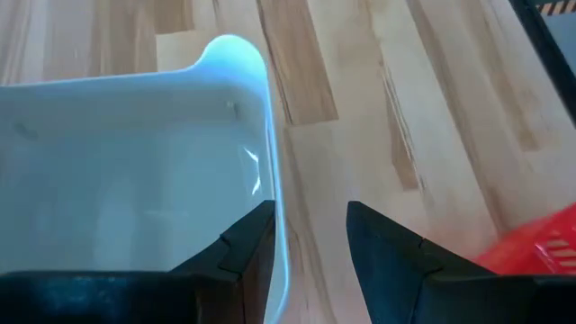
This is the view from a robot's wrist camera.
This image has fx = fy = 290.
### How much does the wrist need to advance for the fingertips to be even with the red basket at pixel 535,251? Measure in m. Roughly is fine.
Looks like 0.06 metres.

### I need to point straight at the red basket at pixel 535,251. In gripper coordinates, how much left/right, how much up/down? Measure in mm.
Move 145 millimetres right and 59 millimetres down.

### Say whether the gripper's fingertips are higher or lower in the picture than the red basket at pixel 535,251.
In the picture, the gripper's fingertips appear higher than the red basket at pixel 535,251.

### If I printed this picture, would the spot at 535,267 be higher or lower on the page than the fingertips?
The spot at 535,267 is lower in the picture.

